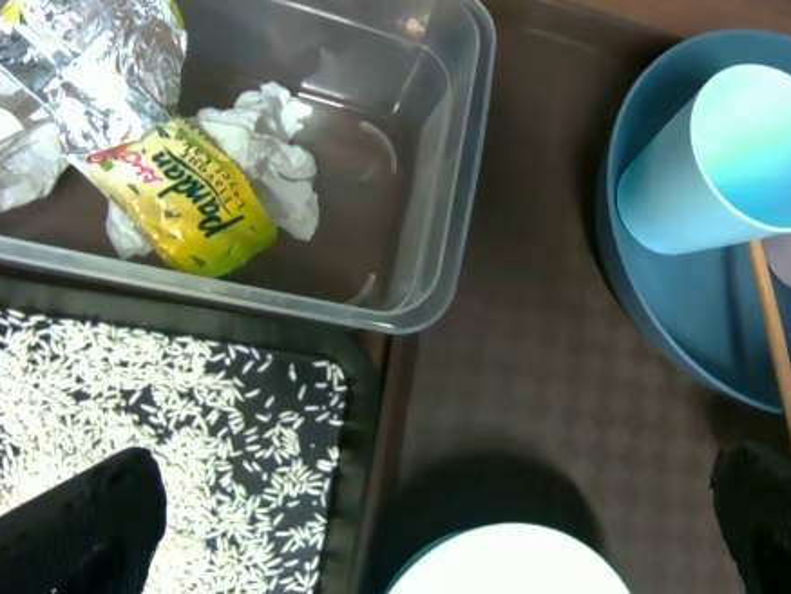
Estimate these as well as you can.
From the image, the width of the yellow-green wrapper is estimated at 6.4 cm.
